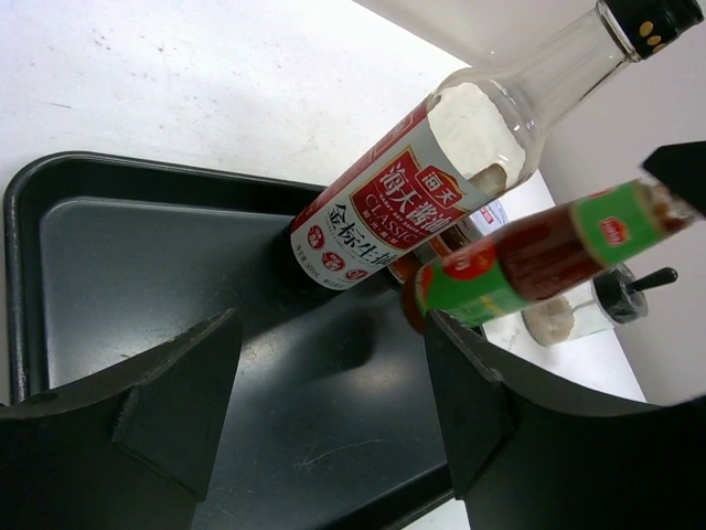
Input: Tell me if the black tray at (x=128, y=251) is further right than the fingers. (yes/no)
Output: No.
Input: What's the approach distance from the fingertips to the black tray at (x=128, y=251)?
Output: ~3.3 inches.
